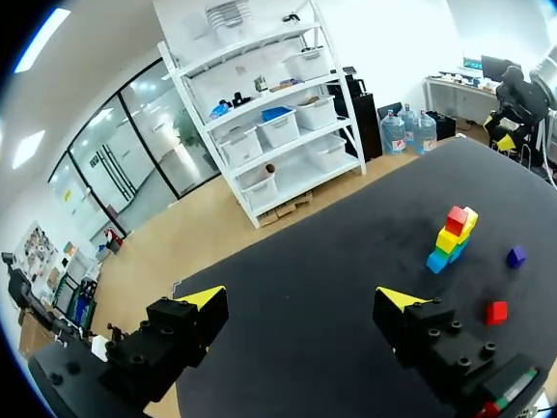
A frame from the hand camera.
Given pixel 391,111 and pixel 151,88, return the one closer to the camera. Pixel 391,111.
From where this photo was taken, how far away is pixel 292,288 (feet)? 1.2 feet.
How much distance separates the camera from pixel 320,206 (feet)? 5.3 feet.
